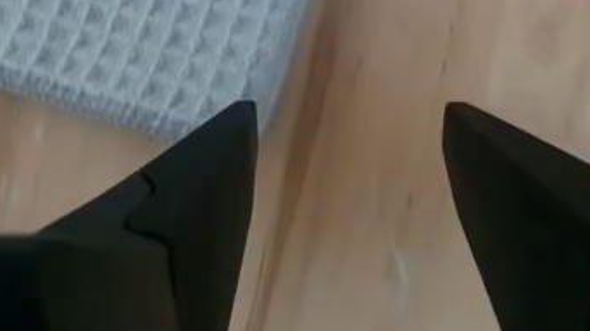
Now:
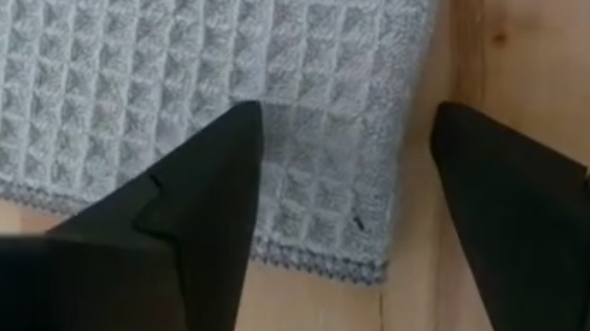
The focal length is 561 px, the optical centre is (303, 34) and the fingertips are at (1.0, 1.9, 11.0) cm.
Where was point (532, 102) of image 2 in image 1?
[380, 30]
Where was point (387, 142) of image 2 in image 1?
[282, 42]
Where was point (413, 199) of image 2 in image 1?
[287, 90]
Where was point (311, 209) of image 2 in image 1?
[205, 92]
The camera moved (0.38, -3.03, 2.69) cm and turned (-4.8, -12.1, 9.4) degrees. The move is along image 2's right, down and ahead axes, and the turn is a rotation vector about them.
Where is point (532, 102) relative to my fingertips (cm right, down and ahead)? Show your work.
Match in image 1: (380, 30)
Lens distortion: small
With the camera's turn undone = (380, 30) rotated by (4.8, 12.1, -9.4) degrees = (501, -42)
Disparity in y = -42 - 102 = -144 px
Pixels from centre = -42 - 34 = -76 px
Depth = (focal length * move down - pixels from centre * move ahead) / disparity = (561 * (-3.03) - (-76) * 2.69) / (-144) = (-1699.83 - (-204.44)) / (-144) = -1495.39 / (-144) = 10.4 cm
Right of the camera = (x - centre x) * depth / focal length = (532 - 303) * 10.4 / 561 = 4.2 cm
Down from the camera = (y - centre y) * depth / focal length = (102 - 34) * 10.4 / 561 = 1.3 cm
Offset = (right, down, depth) - fingertips = (4.2, 1.3, 10.4) - (1.0, 1.9, 11.0) = (3.2, -0.6, -0.6) cm
Would closing now pinch that exact spot? maybe
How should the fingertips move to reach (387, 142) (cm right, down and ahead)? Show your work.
Match in image 1: (282, 42)
Lens distortion: small
With the camera's turn undone = (282, 42) rotated by (4.8, 12.1, -9.4) degrees = (399, -12)
Disparity in y = -12 - 142 = -154 px
Pixels from centre = -12 - 34 = -46 px
Depth = (focal length * move down - pixels from centre * move ahead) / disparity = (561 * (-3.03) - (-46) * 2.69) / (-154) = (-1699.83 - (-123.74)) / (-154) = -1576.09 / (-154) = 10.2 cm
Right of the camera = (x - centre x) * depth / focal length = (387 - 303) * 10.2 / 561 = 1.5 cm
Down from the camera = (y - centre y) * depth / focal length = (142 - 34) * 10.2 / 561 = 2.0 cm
Offset = (right, down, depth) - fingertips = (1.5, 2.0, 10.2) - (1.0, 1.9, 11.0) = (0.5, 0.1, -0.8) cm
Would closing now pinch that exact spot? yes
